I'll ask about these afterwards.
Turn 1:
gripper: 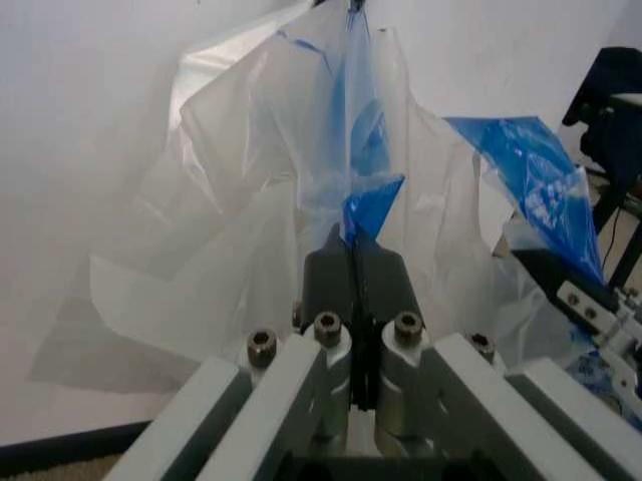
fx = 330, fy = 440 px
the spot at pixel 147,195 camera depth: 374 mm.
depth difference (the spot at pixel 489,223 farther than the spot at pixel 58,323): 243 mm.
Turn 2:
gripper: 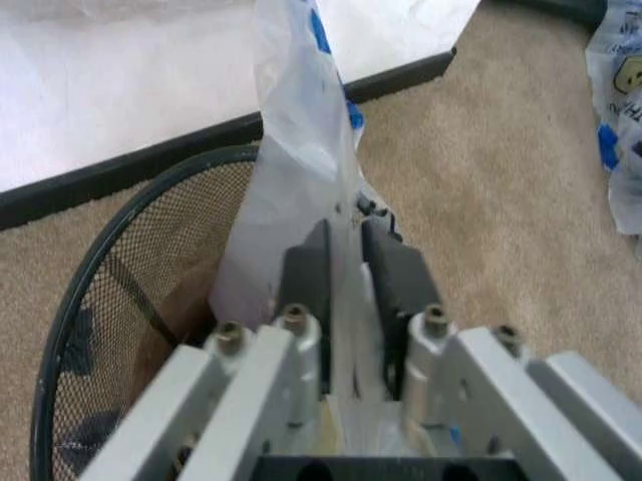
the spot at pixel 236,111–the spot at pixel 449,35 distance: 432 mm.
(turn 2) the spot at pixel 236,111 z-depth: 464 mm.
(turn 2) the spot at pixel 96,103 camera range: 341 mm.
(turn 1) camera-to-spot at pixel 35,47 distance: 285 mm.
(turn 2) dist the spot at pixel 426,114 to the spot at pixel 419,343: 652 mm.
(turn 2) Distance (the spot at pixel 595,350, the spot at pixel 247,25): 716 mm.
